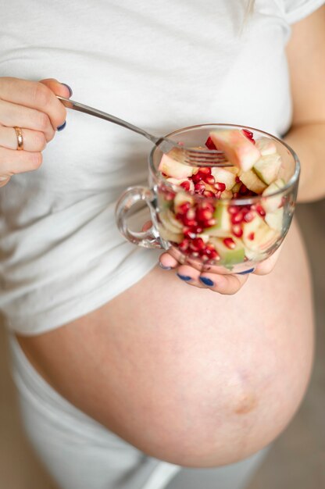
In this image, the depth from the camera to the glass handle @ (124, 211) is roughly 71.0 cm.
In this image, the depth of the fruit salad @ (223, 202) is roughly 64.3 cm.
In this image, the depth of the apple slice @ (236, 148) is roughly 68.0 cm.
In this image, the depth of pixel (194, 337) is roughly 81.0 cm.
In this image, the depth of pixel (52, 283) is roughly 83.6 cm.
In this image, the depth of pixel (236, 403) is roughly 82.5 cm.
